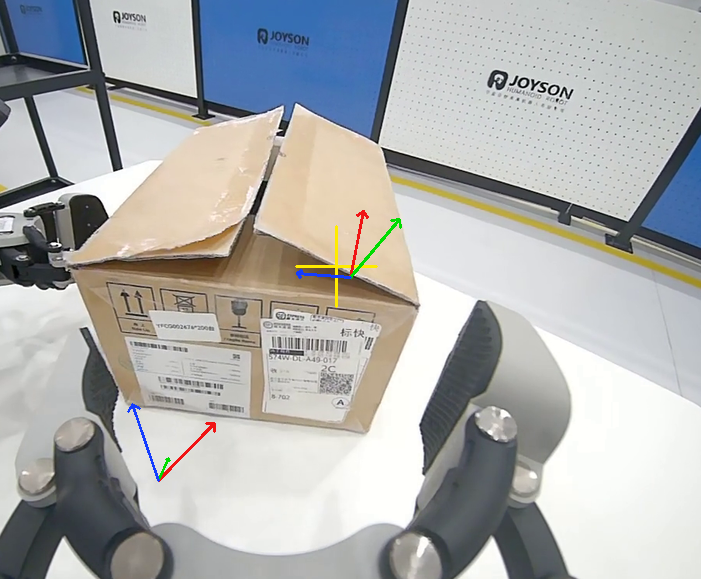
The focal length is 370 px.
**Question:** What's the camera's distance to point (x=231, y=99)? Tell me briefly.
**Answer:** The camera is separated from point (x=231, y=99) by 2.68 m.

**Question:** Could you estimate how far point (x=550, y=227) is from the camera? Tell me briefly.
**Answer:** In camera coordinates, point (x=550, y=227) has a depth of 2.18 m.

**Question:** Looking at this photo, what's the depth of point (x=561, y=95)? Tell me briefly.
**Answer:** Point (x=561, y=95) has a depth from the camera of 1.99 m.

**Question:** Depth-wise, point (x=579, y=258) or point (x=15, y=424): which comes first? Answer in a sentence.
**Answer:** Measured from the camera, the closer of point (x=579, y=258) and point (x=15, y=424) is point (x=15, y=424).

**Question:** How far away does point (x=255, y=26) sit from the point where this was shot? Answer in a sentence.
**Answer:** The distance between the camera and point (x=255, y=26) comes out to 2.31 m.

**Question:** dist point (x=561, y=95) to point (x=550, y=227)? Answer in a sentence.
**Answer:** Measured in 3D, the distance from point (x=561, y=95) to point (x=550, y=227) is 0.67 m.

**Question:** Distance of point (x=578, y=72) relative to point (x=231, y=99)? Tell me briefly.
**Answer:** The distance separating point (x=231, y=99) and point (x=578, y=72) is roughly 2.15 m.

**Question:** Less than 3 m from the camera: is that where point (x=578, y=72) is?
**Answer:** yes

